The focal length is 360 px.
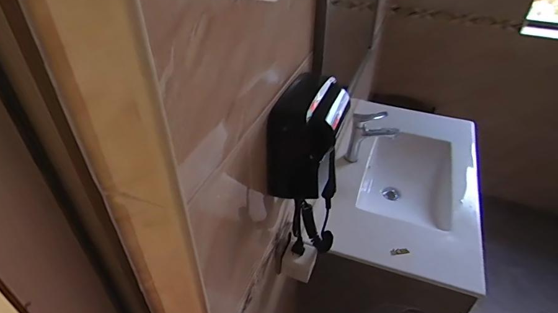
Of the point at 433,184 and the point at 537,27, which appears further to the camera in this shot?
the point at 537,27

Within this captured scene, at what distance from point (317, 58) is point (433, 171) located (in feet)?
2.61

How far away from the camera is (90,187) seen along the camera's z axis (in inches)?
14.41

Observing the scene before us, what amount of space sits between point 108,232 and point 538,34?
1.89 m

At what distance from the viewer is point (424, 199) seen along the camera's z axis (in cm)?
122.8

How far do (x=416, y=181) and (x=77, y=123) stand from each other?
1127mm

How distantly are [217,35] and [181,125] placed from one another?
89 mm

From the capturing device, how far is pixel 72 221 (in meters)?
0.39

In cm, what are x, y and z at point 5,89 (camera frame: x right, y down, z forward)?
(-21.9, -5.4, 29.8)

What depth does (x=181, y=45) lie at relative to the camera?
287 millimetres

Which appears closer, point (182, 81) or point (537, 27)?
point (182, 81)

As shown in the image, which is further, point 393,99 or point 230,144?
point 393,99

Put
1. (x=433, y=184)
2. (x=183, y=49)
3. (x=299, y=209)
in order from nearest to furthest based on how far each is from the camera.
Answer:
(x=183, y=49) < (x=299, y=209) < (x=433, y=184)

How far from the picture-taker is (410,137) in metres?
1.28

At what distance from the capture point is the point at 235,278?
0.57 meters

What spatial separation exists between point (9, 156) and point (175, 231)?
0.557 feet

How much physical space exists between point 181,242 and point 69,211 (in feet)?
0.39

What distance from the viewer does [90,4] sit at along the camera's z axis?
9.44 inches

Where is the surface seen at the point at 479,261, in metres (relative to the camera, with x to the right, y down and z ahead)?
(0.503, 0.265, 0.889)

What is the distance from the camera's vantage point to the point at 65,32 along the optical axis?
262 millimetres

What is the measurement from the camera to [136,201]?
0.36 meters

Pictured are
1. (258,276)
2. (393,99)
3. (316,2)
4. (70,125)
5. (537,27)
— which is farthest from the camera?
(393,99)

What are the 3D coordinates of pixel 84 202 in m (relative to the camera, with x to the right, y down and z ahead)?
(-0.198, 0.047, 0.374)
